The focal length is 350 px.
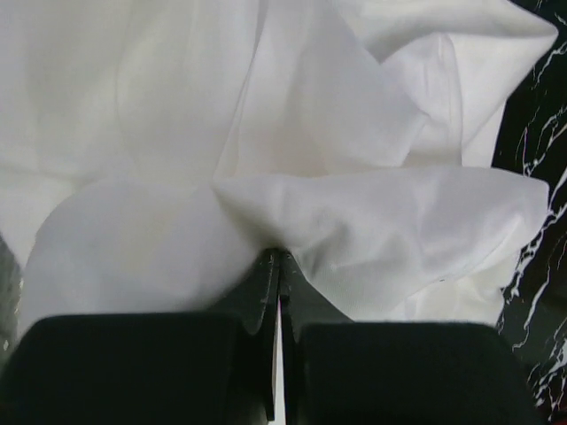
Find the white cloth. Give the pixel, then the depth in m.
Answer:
(266, 133), 0.156 m

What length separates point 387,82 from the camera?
0.160 m

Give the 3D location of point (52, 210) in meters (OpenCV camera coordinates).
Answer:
(-0.097, -0.002, 0.143)

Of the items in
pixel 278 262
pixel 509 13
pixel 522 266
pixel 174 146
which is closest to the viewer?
pixel 278 262

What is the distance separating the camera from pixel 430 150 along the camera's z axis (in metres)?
0.175

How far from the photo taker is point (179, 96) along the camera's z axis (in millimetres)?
143

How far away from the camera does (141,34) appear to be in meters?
0.135

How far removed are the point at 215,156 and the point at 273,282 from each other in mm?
71

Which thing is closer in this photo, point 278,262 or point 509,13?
point 278,262

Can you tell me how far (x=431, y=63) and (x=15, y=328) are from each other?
0.235 meters

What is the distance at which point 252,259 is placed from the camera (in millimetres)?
138

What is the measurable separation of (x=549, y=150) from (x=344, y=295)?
8.83 inches

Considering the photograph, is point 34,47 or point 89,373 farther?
point 34,47

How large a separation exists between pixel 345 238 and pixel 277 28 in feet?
0.304

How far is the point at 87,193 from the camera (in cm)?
14.2

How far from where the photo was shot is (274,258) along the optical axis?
0.130 m

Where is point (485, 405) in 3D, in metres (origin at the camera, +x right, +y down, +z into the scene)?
(0.017, 0.017, 0.030)

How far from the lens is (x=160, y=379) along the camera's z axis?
0.102 ft
